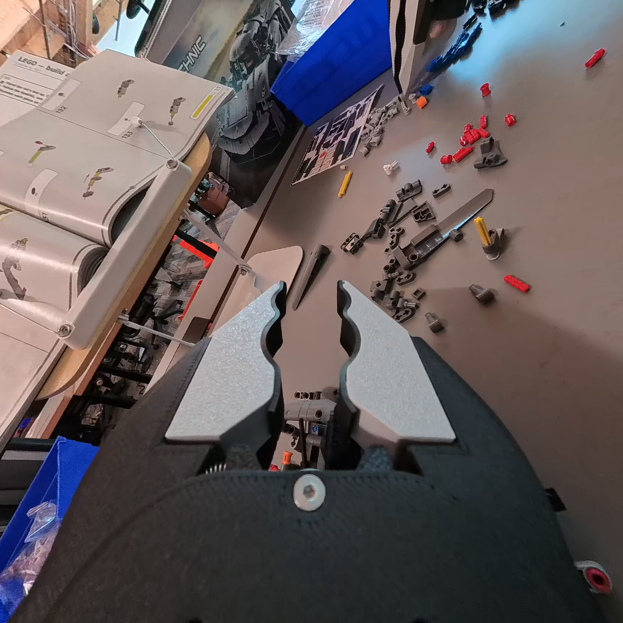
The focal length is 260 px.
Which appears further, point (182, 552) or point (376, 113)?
point (376, 113)

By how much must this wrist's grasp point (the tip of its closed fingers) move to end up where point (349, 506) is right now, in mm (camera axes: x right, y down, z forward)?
(7, 51, -104)

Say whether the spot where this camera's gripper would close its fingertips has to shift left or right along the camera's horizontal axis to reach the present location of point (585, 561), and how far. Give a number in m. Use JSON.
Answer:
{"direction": "right", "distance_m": 0.108}

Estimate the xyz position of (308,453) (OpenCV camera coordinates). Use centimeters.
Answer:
(-0.2, 11.1, 20.3)

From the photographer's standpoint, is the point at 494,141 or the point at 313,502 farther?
the point at 494,141

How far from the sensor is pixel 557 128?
0.194 meters

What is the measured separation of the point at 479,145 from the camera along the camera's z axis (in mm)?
237

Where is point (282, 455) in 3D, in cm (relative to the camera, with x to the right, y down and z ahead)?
(-2.6, 13.0, 23.6)

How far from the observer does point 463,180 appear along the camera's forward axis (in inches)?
9.11

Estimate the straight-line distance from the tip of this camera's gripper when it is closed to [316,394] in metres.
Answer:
0.100

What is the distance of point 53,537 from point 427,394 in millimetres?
575

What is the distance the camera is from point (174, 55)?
46.7cm

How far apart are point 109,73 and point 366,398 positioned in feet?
1.610

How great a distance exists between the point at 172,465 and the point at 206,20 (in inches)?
28.60

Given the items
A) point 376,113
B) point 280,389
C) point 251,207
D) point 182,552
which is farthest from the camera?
point 251,207

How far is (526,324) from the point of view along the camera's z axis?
0.154 meters

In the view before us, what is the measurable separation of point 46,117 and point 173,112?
0.449 feet

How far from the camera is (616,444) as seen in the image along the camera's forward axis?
113mm

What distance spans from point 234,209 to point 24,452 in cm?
371.4

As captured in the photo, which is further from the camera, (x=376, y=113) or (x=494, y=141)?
(x=376, y=113)

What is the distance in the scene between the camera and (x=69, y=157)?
0.892ft

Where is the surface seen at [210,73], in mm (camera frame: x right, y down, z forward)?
(-195, -457, 502)

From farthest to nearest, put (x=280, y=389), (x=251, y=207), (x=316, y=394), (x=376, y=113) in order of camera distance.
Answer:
(x=251, y=207) → (x=376, y=113) → (x=316, y=394) → (x=280, y=389)

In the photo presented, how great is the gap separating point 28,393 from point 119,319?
92mm

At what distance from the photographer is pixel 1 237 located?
238 mm

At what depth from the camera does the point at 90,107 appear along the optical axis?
30.5 centimetres

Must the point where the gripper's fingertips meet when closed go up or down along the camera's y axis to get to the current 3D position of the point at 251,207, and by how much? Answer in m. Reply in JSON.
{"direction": "up", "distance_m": 0.232}
